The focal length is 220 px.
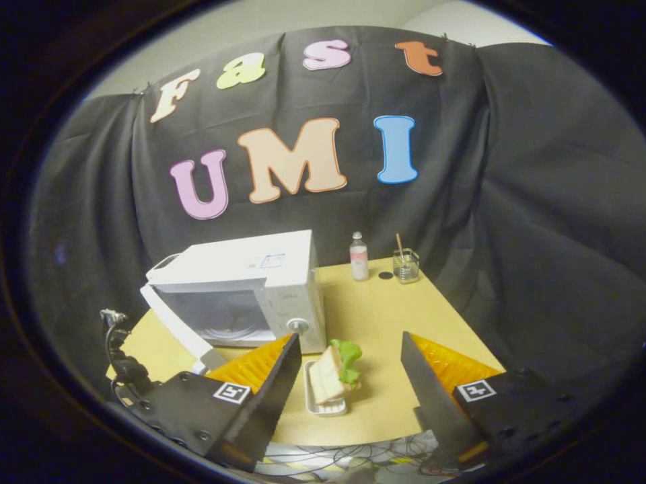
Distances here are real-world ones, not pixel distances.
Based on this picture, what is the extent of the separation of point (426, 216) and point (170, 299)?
3.065 ft

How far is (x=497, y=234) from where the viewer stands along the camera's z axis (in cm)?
69.7

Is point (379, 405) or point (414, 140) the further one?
point (414, 140)

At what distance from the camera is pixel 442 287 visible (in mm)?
952

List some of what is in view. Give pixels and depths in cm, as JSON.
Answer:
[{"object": "sandwich", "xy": [334, 370], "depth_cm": 31.5}, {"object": "small white tray", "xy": [314, 400], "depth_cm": 31.5}, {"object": "wooden table", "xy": [385, 323], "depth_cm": 54.4}]

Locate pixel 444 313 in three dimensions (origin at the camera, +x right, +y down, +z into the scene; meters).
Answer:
(0.346, 0.236, 0.520)

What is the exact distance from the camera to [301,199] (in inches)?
30.70

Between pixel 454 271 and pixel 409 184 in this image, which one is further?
pixel 454 271

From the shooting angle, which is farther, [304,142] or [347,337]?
[304,142]

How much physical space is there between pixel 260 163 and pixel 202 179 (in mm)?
272

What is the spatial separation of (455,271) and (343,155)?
0.803m

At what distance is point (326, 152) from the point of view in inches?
27.50

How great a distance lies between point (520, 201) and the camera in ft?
1.764

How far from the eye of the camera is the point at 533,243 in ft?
1.671

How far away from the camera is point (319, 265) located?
0.905 meters

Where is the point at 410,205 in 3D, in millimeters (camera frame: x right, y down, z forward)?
(339, -166, 782)

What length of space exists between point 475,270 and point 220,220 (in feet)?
3.976

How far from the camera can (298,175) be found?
73.6cm
